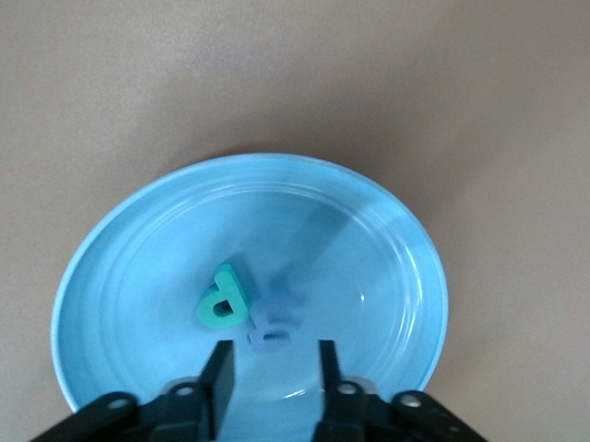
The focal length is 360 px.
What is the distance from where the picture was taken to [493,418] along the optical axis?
0.859 ft

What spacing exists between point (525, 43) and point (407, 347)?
17.3cm

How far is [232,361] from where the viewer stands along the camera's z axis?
0.159m

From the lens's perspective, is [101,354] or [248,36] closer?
[248,36]

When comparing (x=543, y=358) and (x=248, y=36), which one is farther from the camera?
(x=543, y=358)

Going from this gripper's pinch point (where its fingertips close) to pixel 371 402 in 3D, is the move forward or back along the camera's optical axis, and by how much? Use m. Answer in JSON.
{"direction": "back", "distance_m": 0.048}

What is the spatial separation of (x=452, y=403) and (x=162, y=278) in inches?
8.45

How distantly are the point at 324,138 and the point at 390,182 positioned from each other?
4.3 centimetres

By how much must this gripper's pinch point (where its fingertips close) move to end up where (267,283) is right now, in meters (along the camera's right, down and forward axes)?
(-0.006, -0.031, 0.027)

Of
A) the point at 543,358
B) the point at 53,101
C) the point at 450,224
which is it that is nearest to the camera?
the point at 53,101

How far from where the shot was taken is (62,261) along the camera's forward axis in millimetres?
175

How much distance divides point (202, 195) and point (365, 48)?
0.103 meters

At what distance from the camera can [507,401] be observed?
0.259 metres

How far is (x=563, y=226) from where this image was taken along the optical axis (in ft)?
0.714

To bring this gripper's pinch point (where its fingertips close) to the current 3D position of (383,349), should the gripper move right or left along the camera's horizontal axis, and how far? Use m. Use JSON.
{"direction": "right", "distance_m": 0.062}

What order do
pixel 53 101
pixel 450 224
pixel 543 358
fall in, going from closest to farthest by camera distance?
1. pixel 53 101
2. pixel 450 224
3. pixel 543 358

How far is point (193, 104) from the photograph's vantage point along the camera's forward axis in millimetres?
162

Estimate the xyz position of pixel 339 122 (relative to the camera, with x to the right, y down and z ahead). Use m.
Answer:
(0.021, -0.051, 0.176)

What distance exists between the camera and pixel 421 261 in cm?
18.5

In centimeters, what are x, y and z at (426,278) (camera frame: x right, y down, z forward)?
(6.8, 2.8, 18.9)

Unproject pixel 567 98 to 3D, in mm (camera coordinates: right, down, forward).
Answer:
(146, -69, 192)

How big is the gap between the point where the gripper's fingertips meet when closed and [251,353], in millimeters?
43

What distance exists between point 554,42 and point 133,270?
240 millimetres

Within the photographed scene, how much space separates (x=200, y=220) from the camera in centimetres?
17.1

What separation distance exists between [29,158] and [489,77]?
223 mm

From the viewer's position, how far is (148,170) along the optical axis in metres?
0.168

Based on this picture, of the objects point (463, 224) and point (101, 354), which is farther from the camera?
point (463, 224)
